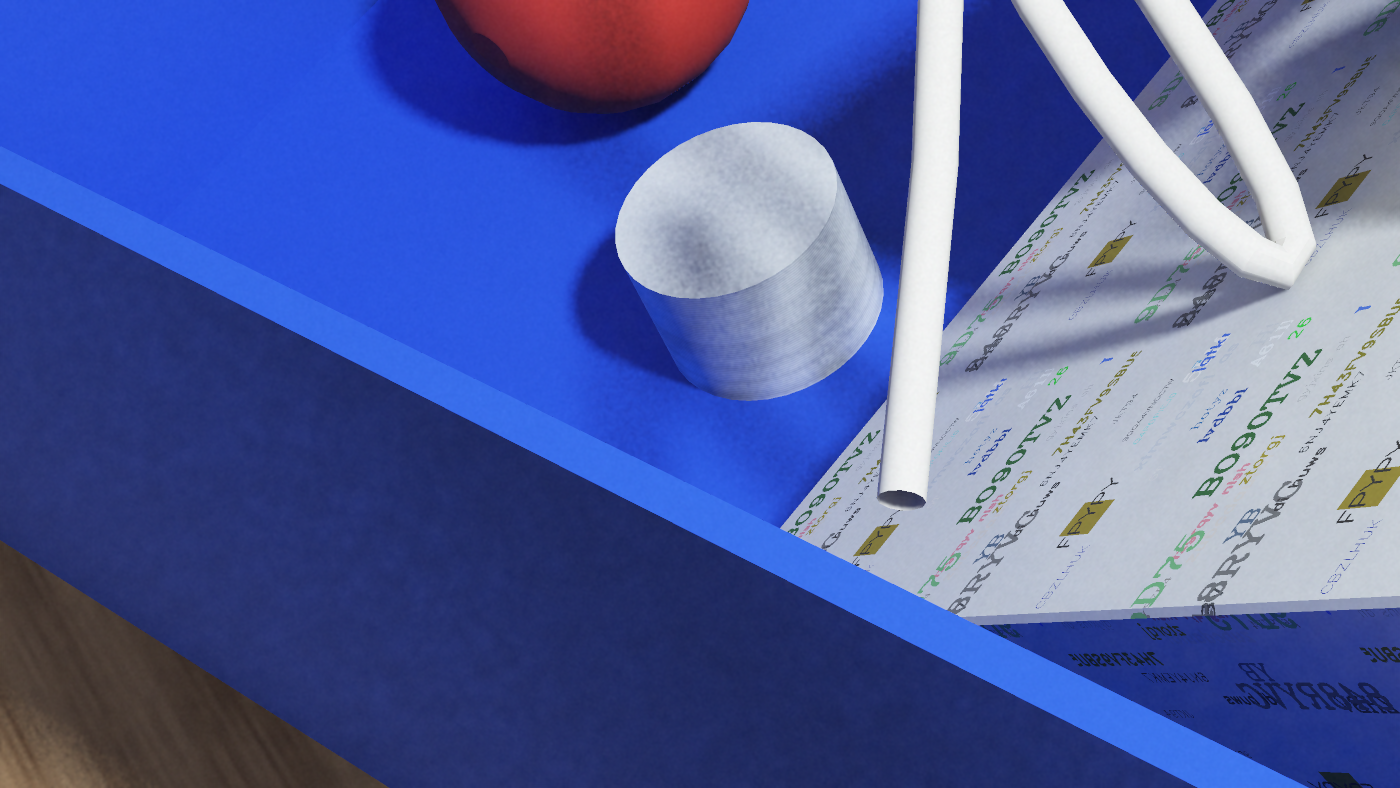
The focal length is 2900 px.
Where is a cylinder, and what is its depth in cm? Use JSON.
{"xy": [750, 260], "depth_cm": 50.5}
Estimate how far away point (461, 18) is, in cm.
55.8
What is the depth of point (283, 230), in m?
0.598
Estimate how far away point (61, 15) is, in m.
0.576
